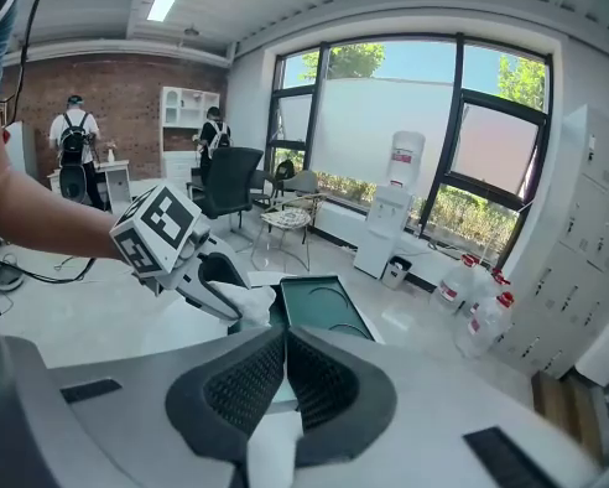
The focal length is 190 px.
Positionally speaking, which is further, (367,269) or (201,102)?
(201,102)

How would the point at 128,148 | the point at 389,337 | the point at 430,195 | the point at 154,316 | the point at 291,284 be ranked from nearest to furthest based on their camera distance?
the point at 291,284
the point at 154,316
the point at 389,337
the point at 430,195
the point at 128,148

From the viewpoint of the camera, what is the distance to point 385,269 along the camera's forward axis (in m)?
1.961

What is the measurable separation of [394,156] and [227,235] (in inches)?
83.37

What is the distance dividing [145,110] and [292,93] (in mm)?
2794

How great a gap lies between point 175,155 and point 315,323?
4045 millimetres

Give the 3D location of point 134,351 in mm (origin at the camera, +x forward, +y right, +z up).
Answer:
(819, -1037, -703)

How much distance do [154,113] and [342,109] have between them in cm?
341.8

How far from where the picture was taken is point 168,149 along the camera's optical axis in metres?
2.795

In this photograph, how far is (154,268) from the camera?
0.157 metres

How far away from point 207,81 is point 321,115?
264.4cm

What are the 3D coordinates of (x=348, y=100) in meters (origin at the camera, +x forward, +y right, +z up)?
(2.248, 0.678, 2.027)

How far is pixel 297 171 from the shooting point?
10.463 feet

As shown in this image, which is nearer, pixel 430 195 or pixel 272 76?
pixel 430 195

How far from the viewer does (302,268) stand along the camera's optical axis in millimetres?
1986

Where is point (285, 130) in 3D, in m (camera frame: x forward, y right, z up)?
(3.108, -0.324, 2.104)

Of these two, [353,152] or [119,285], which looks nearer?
[119,285]

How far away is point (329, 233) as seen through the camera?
2.606 m

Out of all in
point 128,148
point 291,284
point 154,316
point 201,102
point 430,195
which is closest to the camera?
point 291,284

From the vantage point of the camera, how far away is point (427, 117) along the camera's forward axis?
176.1 centimetres

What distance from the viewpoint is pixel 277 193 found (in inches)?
106.66

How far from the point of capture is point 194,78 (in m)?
2.568

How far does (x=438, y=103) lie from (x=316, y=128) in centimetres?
177.9
